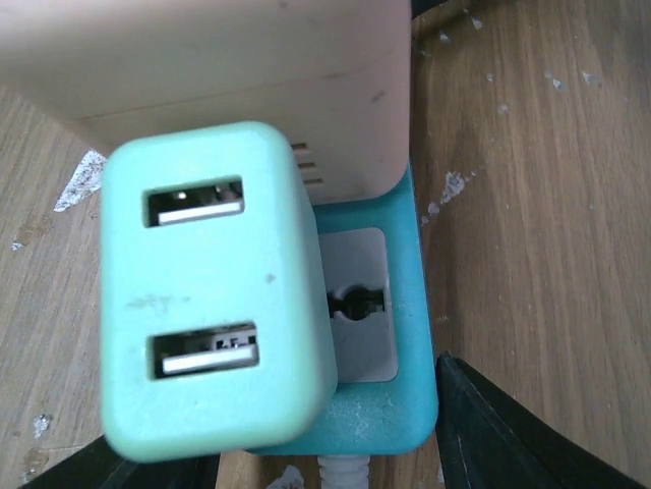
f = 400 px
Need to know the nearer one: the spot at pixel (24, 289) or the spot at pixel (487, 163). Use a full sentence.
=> Between the spot at pixel (24, 289) and the spot at pixel (487, 163), the one that comes first in depth is the spot at pixel (24, 289).
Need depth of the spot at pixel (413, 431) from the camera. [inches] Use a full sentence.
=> From the viewpoint of this photo, the spot at pixel (413, 431) is 3.2 in away.
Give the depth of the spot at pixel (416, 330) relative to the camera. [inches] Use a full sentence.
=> Relative to the camera, the spot at pixel (416, 330) sits at a depth of 3.4 in.
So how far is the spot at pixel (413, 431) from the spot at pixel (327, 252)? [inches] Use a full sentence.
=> Between the spot at pixel (413, 431) and the spot at pixel (327, 252), the distance is 1.7 in.
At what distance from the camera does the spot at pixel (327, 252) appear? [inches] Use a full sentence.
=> The camera depth at the spot at pixel (327, 252) is 3.6 in.
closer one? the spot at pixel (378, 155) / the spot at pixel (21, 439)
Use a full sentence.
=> Of the two, the spot at pixel (378, 155) and the spot at pixel (21, 439), the one nearest the camera is the spot at pixel (378, 155).
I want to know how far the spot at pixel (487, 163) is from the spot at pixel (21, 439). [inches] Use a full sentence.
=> The segment joining the spot at pixel (487, 163) and the spot at pixel (21, 439) has a length of 6.8 in.
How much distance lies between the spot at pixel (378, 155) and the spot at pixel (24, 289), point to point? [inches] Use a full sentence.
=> Going straight from the spot at pixel (378, 155) to the spot at pixel (24, 289) covers 4.6 in.
